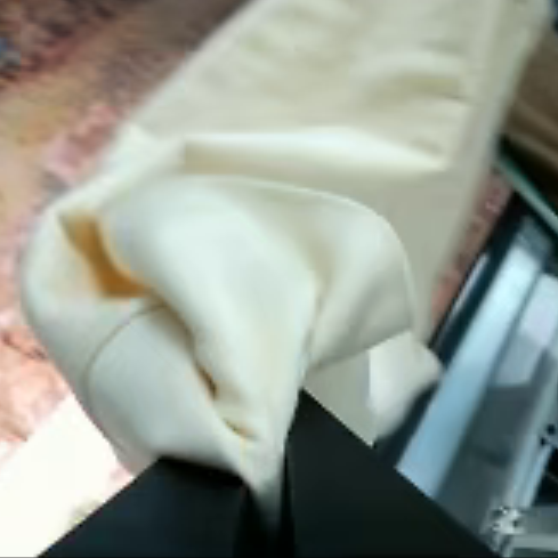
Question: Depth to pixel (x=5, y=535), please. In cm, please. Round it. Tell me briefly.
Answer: Somewhere near 60 cm.

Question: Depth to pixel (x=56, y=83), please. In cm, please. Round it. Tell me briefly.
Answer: Somewhere near 85 cm.

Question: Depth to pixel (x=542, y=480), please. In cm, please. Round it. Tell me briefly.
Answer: Somewhere near 75 cm.

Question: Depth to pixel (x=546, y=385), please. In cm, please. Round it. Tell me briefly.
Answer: Somewhere near 82 cm.

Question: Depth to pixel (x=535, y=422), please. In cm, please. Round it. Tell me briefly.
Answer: Somewhere near 78 cm.

